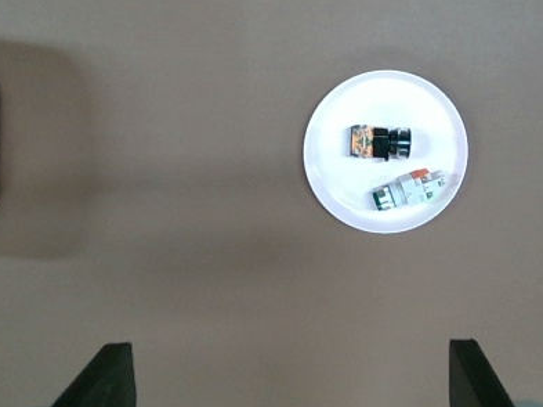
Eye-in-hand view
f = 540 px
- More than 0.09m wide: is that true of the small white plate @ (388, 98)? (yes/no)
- Yes.
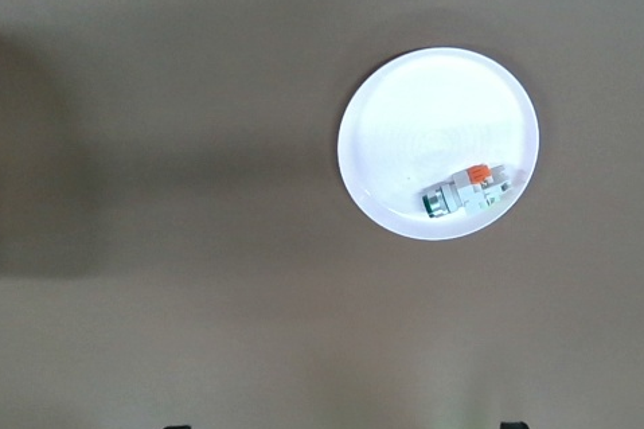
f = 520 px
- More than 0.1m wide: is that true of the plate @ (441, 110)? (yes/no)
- Yes.
